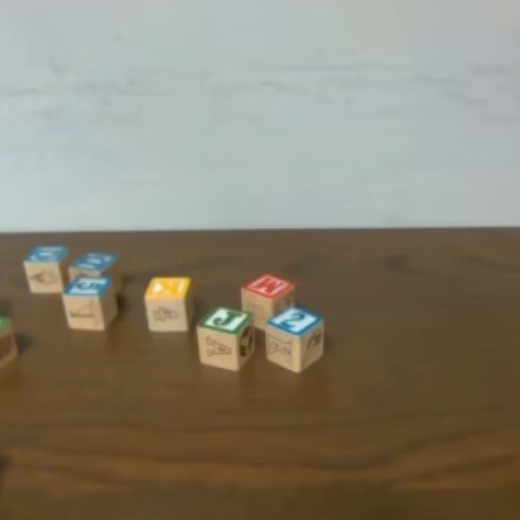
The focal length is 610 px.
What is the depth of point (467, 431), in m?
0.357
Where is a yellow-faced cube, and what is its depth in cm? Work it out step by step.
Pixel: (168, 294)
Edges: (169, 277), (169, 331)
Size in the image = 331 - 277 = 54 px
Physical size ≈ 4.1 cm
Depth = focal length × physical size / size in the image = 610 × 4.1 / 54 = 46.3 cm
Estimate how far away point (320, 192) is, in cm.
60.7
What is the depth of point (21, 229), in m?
0.628
